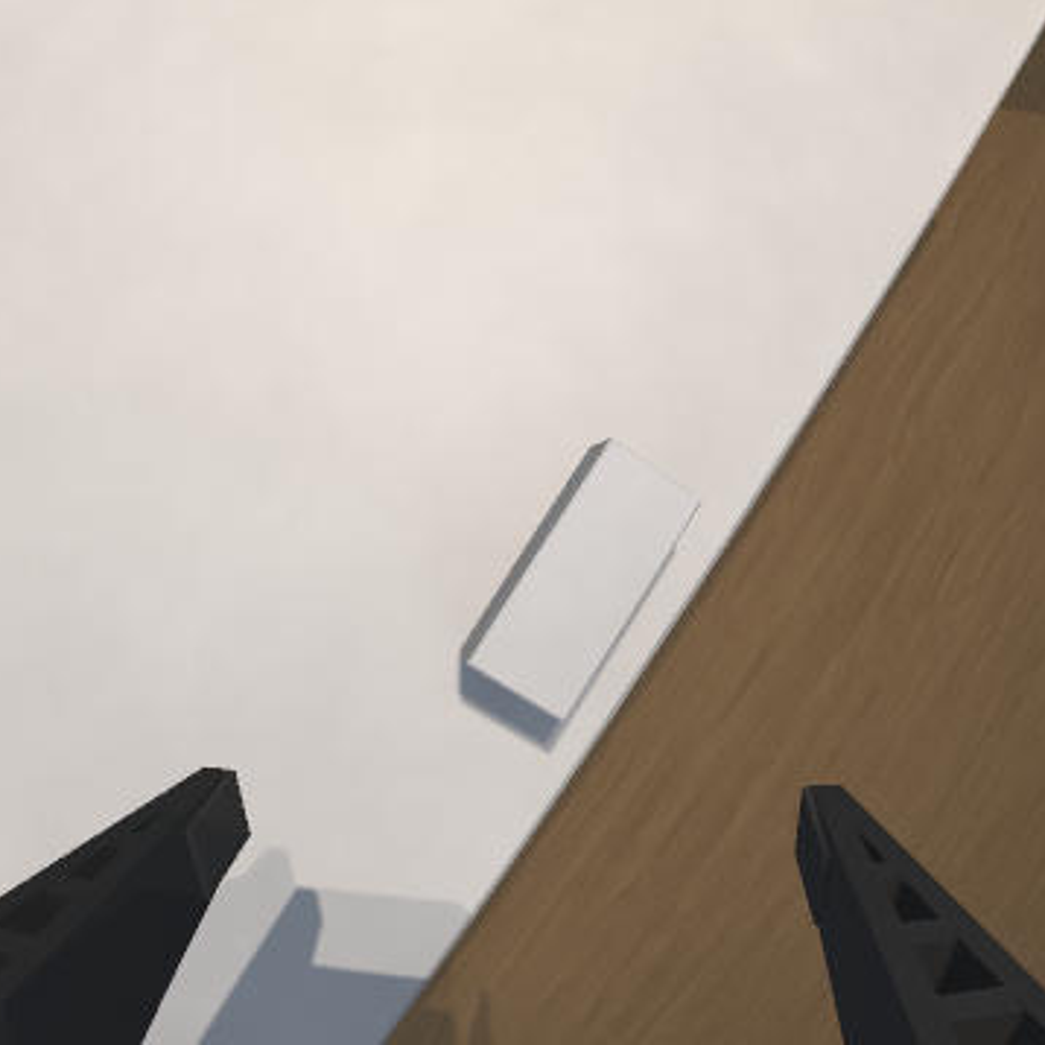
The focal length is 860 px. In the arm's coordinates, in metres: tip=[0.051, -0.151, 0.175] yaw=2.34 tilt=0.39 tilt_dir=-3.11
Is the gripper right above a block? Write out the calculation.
Block: at (579, 579)
Spot straight below the gripper: (451, 676)
Error right in the image ≈ 0.027 m
Error up in the image ≈ 0.025 m
Image right, in the arm's axes = (cos(yaw), sin(yaw)) = (cos(2.34), sin(2.34)) = (-0.696, 0.718)
Image up, in the arm's axes = (-sin(yaw), cos(yaw)) = (-0.718, -0.696)
Move = error right × image right + error up × image up = 0.027 × (-0.696, 0.718) + 0.025 × (-0.718, -0.696) = (-0.037, 0.002) m
Goal = tip + move = (0.051, -0.151) + (-0.037, 0.002) = (0.014, -0.149) m
Distance to move = √((-0.037)² + 0.002²) = 0.037 m
Lined up (within 0.02 m)? 0.037 ≥ 0.02, so no
